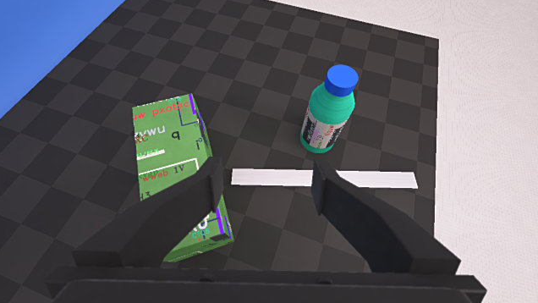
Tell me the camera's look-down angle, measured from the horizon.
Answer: About 63°
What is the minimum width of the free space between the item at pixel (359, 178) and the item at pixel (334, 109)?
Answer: About 1.1 inches
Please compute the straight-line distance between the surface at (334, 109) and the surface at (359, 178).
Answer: About 4.3 inches
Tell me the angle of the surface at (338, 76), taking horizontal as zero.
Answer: About 0°
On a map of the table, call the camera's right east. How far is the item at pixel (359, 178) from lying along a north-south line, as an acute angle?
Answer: About 88°
